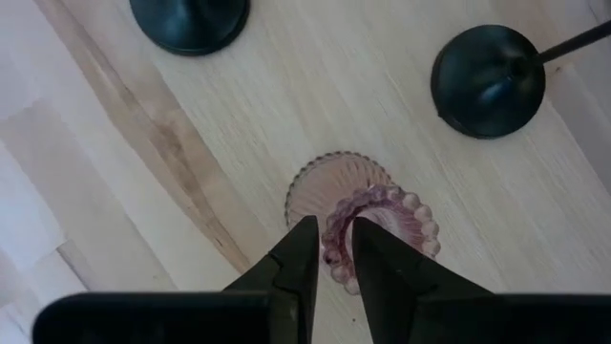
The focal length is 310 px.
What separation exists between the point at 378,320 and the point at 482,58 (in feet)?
0.665

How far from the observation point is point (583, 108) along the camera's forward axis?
0.751ft

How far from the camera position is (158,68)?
0.795 ft

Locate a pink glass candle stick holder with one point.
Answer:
(377, 212)

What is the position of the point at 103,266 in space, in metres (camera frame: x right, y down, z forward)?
(-0.156, 0.070, 0.234)

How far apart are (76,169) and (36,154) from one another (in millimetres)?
36

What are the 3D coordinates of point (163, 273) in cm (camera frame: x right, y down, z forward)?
(-11.0, 7.6, 23.4)

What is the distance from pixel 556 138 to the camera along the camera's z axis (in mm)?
229

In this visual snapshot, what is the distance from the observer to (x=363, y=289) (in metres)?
0.091

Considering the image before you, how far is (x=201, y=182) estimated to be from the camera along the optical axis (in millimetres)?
234

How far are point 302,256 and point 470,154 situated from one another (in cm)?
20.4

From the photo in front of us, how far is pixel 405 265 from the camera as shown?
69 millimetres

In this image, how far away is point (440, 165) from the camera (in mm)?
234

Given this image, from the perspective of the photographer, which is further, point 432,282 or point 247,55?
point 247,55

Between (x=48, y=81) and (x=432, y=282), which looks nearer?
(x=432, y=282)

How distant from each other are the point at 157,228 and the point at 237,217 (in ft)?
0.204

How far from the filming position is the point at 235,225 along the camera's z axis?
23.3cm

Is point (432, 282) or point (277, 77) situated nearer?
point (432, 282)
